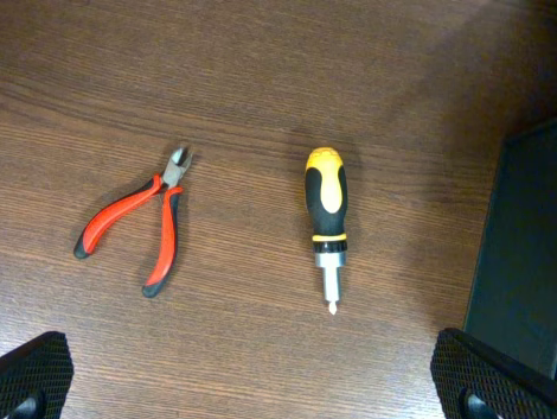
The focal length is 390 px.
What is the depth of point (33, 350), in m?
0.081
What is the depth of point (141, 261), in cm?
28.6
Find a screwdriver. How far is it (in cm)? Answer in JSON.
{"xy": [326, 173], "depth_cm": 26.8}
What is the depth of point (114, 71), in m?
0.298
